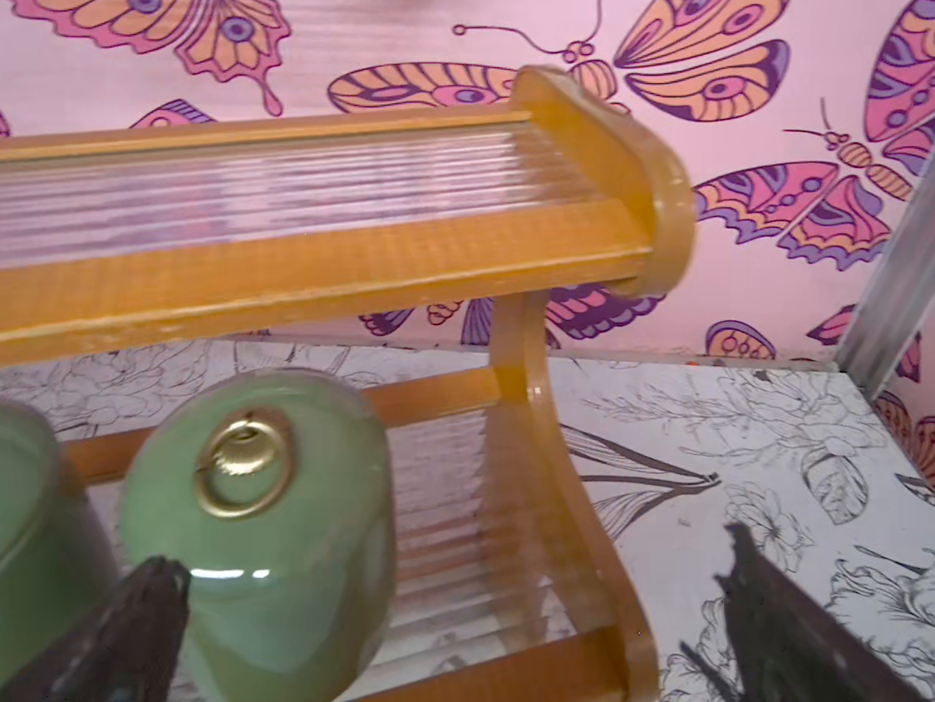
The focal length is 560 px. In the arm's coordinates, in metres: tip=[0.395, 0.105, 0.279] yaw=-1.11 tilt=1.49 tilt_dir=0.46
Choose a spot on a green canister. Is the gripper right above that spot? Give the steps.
Green canister: at (261, 477)
Where the gripper would land: below the image
Error right in the image ≈ -0.049 m
Error up in the image ≈ 0.042 m
Image right, in the arm's axes = (cos(yaw), sin(yaw)) = (cos(-1.11), sin(-1.11)) = (0.445, -0.896)
Image up, in the arm's axes = (-sin(yaw), cos(yaw)) = (0.896, 0.445)
Move = error right × image right + error up × image up = -0.049 × (0.445, -0.896) + 0.042 × (0.896, 0.445) = (0.016, 0.063) m
New position = tip + move = (0.395, 0.105) + (0.016, 0.063) = (0.411, 0.168) m
Length of the move = √(0.016² + 0.063²) = 0.065 m
Lined up (within 0.02 m)? 0.065 ≥ 0.02, so no
